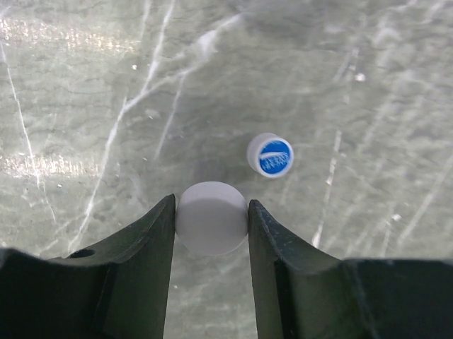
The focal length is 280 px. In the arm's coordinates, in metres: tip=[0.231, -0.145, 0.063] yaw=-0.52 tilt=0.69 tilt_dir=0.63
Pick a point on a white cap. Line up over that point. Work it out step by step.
White cap: pixel (270, 152)
Spot straight below the gripper: (214, 204)
Error right in the image ≈ 0.049 m
Error up in the image ≈ 0.019 m
Image right, in the arm's axes = (cos(yaw), sin(yaw)) = (cos(-0.52), sin(-0.52)) = (0.868, -0.497)
Image up, in the arm's axes = (-sin(yaw), cos(yaw)) = (0.497, 0.868)
Move = error right · image right + error up · image up = 0.049 · (0.868, -0.497) + 0.019 · (0.497, 0.868) = (0.052, -0.008) m
Goal = tip + move = (0.231, -0.145) + (0.052, -0.008) = (0.283, -0.153) m
Distance to move = √(0.052² + (-0.008)²) = 0.053 m
Lined up before moving (within 0.02 m)? 0.053 ≥ 0.02, so no
